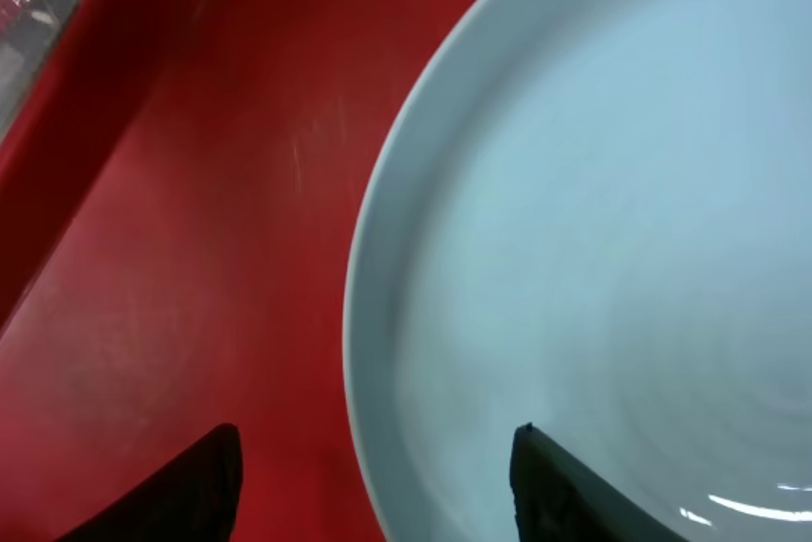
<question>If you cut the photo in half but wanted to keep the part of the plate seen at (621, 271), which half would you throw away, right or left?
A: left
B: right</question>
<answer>A: left</answer>
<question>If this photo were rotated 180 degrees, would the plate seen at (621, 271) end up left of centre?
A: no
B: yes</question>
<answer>B: yes</answer>
